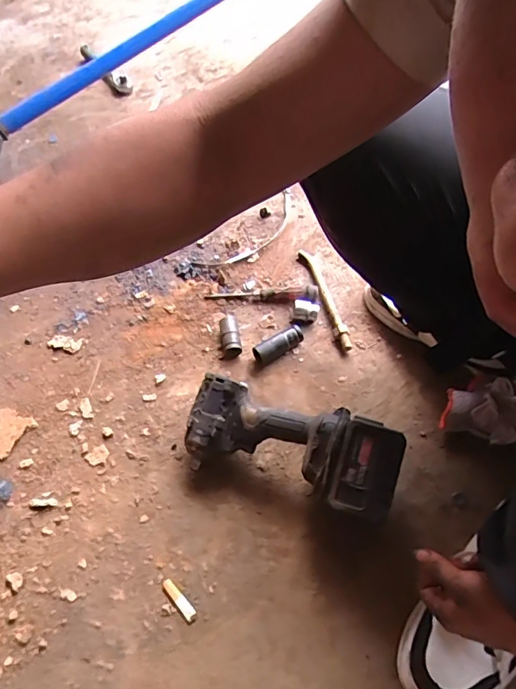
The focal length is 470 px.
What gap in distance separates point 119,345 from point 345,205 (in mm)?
455

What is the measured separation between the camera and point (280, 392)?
0.701 m

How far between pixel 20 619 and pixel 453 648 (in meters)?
0.472

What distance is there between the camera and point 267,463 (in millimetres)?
645

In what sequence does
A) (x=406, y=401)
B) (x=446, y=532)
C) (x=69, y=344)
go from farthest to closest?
1. (x=69, y=344)
2. (x=406, y=401)
3. (x=446, y=532)

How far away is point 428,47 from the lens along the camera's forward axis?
26.9 centimetres

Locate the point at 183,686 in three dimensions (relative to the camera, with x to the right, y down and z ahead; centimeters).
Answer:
(-8.0, 36.5, 50.5)

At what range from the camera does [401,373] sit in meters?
0.712

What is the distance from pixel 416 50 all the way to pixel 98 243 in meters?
0.228

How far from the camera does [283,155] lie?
1.057ft

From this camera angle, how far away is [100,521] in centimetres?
60.3

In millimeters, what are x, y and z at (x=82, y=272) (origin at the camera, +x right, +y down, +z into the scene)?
(-124, -51, 335)

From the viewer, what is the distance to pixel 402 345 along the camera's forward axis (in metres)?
0.739

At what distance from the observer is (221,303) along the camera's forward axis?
792mm

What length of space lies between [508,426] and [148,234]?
0.520 meters

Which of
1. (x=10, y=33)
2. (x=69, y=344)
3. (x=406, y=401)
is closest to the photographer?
(x=406, y=401)

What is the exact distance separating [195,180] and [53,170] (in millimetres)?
90

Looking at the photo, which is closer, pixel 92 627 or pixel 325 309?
pixel 92 627

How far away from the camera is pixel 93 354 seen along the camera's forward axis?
2.460 ft

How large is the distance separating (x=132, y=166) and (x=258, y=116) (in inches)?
3.42

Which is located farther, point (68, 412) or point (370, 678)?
point (68, 412)

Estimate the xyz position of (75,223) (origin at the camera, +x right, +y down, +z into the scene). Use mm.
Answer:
(-117, -77, 304)

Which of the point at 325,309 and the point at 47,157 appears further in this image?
the point at 47,157
